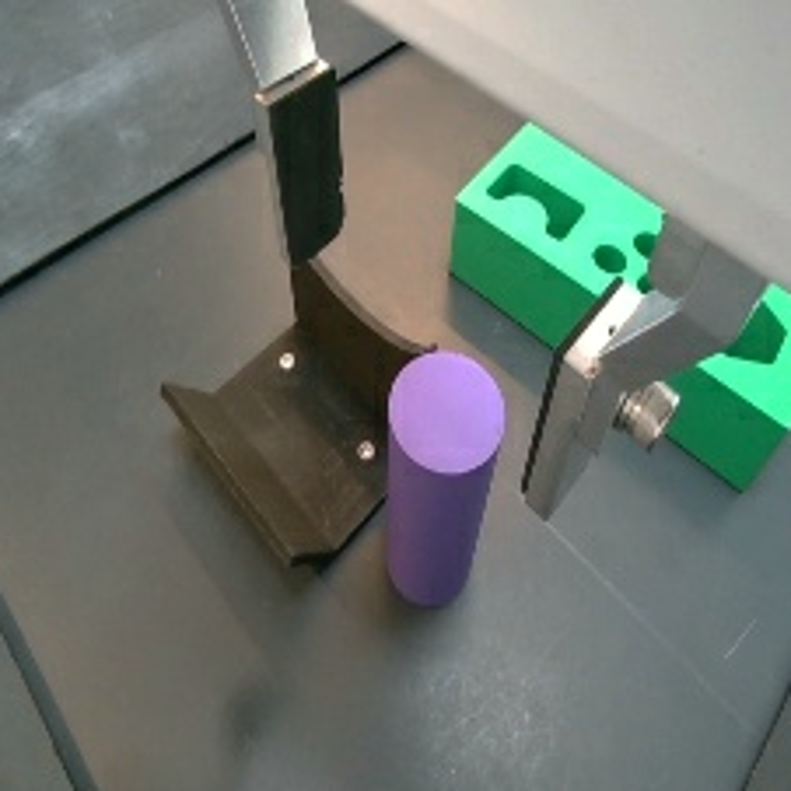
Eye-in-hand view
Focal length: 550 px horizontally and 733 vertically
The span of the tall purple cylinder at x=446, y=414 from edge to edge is 1.7 inches.
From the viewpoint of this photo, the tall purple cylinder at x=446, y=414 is 9.1 inches away.
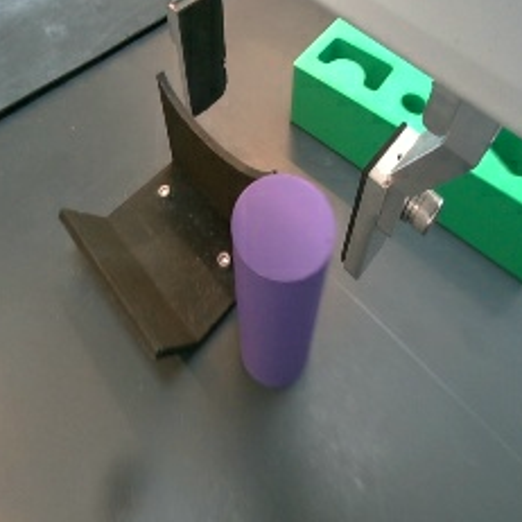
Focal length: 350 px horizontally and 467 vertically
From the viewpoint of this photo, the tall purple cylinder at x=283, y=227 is 6.6 inches away.
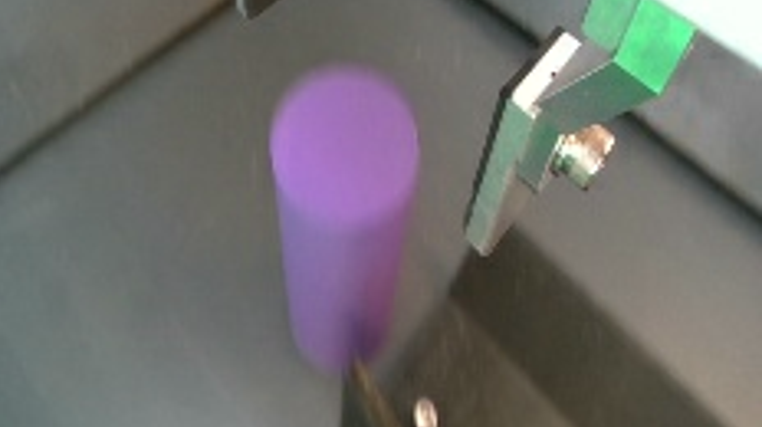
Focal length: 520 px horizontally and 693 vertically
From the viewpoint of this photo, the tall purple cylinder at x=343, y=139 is 6.8 inches away.
